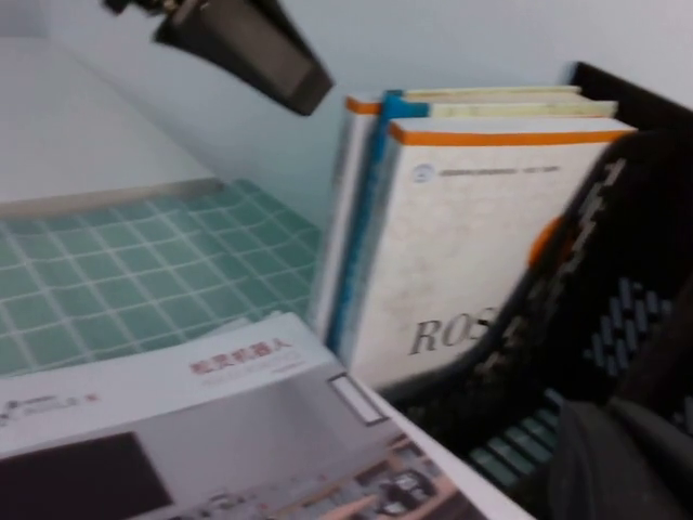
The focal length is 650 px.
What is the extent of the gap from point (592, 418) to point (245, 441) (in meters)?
0.262

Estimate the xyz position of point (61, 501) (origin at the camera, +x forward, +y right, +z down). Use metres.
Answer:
(0.293, -0.123, 0.104)

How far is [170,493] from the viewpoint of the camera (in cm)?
30.7

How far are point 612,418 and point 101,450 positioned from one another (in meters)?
0.277

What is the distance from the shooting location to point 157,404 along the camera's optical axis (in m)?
0.356

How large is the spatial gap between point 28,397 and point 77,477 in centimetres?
6.1

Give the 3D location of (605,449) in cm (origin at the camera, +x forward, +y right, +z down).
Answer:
(9.4, 3.8, 2.6)

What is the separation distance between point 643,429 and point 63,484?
0.274 meters

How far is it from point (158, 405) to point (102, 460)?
4.6cm

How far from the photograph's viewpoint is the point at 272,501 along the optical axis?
31.5 centimetres

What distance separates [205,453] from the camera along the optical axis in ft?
1.083

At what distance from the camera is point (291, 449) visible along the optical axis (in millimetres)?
345

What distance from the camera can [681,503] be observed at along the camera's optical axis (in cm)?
8.4

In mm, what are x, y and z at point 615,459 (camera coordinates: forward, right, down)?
(90, 38, 26)

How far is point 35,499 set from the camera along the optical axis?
29.1 cm

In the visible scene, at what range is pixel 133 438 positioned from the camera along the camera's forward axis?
33.2cm

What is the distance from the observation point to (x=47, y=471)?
11.98 inches
